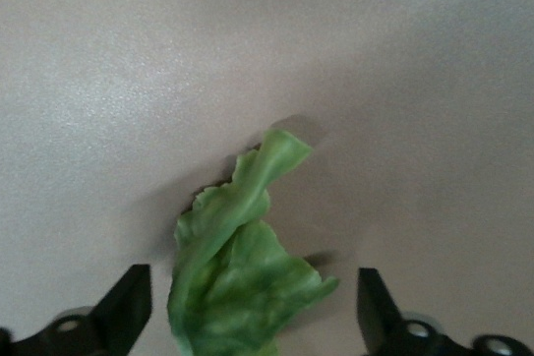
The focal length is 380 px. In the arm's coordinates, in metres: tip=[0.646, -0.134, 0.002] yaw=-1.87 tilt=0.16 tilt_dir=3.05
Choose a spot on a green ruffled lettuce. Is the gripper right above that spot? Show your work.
Green ruffled lettuce: at (233, 282)
Spot straight below the gripper: (254, 288)
Offset right in the image ≈ -0.006 m
Offset up in the image ≈ 0.016 m
Image right, in the arm's axes = (cos(yaw), sin(yaw)) = (cos(-1.87), sin(-1.87)) = (-0.295, -0.956)
Image up, in the arm's axes = (-sin(yaw), cos(yaw)) = (0.956, -0.295)
Move = offset right × image right + offset up × image up = -0.006 × (-0.295, -0.956) + 0.016 × (0.956, -0.295) = (0.017, 0.001) m
New position = tip + move = (0.646, -0.134) + (0.017, 0.001) = (0.663, -0.133) m
Length of the move = √(0.017² + 0.001²) = 0.017 m
Lined up (within 0.02 m)? 0.017 < 0.02, so yes
